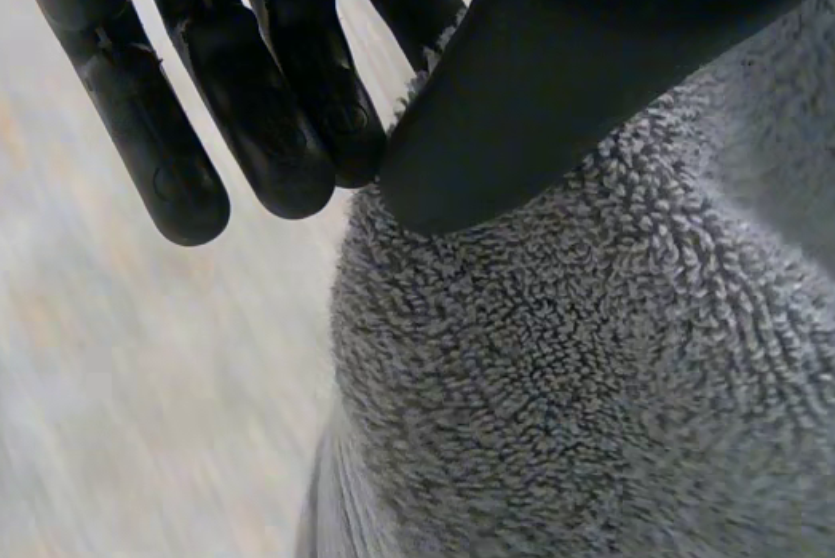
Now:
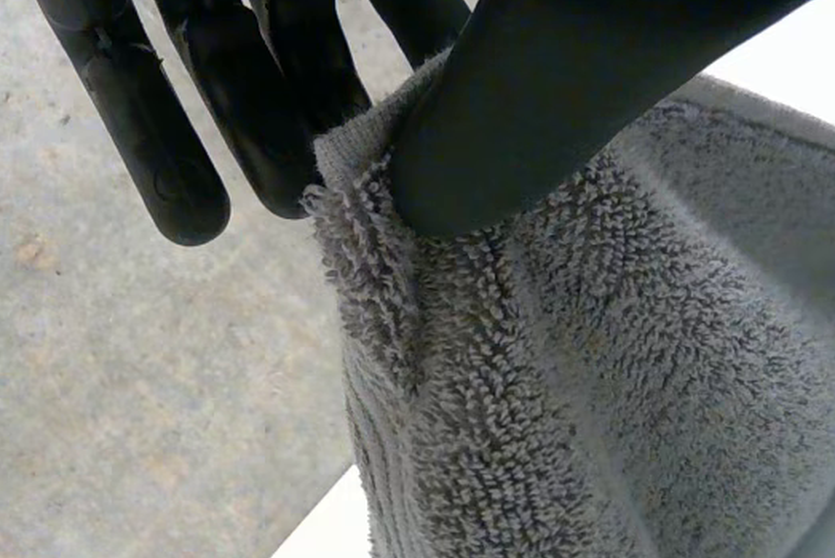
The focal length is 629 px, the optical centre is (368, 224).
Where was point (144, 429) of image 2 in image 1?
[240, 470]
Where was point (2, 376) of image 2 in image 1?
[115, 364]
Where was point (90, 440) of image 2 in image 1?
[181, 464]
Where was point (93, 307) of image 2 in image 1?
[227, 318]
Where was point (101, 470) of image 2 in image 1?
[182, 502]
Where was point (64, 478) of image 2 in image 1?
[142, 498]
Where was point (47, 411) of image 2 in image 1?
[147, 417]
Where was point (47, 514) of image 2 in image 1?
[113, 532]
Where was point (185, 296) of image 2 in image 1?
[326, 335]
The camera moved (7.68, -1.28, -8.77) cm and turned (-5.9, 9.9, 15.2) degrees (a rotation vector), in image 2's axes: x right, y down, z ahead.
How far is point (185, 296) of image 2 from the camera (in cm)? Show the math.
Same point in image 1: (326, 335)
Lens distortion: small
With the camera's turn undone = (326, 335) rotated by (5.9, -9.9, -15.2) degrees = (240, 293)
Parallax in x = 240 − 185 = 55 px
Pixels from centre = 240 − 368 = -128 px
Depth = (focal length × move right − pixels from centre × move ahead) / parallax = (629 × 7.68 − (-128) × (-8.77)) / 55 = (4830.72 − 1122.56) / 55 = 3708.16 / 55 = 67.4 cm
